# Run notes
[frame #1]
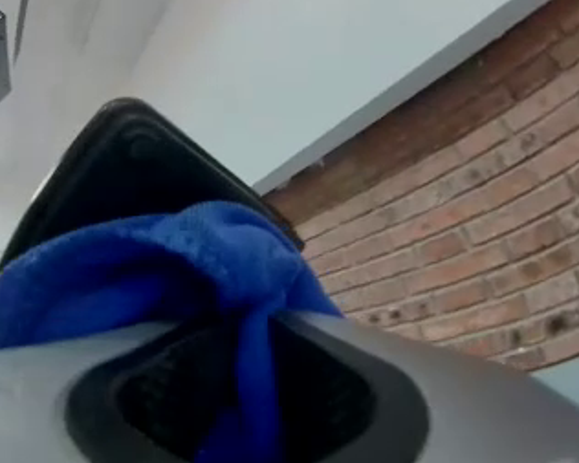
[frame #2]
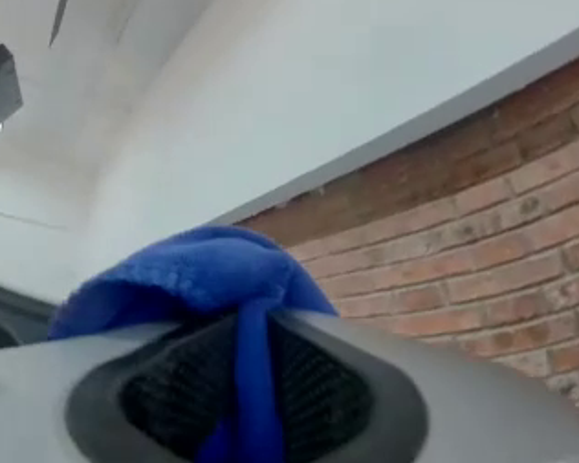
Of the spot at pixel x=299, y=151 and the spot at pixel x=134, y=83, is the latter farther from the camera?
yep
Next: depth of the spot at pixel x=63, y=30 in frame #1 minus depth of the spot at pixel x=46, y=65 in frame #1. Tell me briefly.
-19.4 cm, approximately.
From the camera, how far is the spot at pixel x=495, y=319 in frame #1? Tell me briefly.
54.5 cm from the camera.
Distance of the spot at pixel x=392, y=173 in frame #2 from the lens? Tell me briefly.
About 69.0 cm from the camera.
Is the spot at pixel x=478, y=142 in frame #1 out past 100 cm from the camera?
nope
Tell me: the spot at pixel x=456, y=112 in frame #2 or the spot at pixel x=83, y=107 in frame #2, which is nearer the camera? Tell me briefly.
The spot at pixel x=456, y=112 in frame #2.
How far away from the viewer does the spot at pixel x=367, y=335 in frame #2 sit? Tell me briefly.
Somewhere near 9.1 cm.
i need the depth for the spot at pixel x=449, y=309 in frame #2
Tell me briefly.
Maybe 58.2 cm.
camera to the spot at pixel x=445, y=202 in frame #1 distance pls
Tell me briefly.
The depth is 60.8 cm.
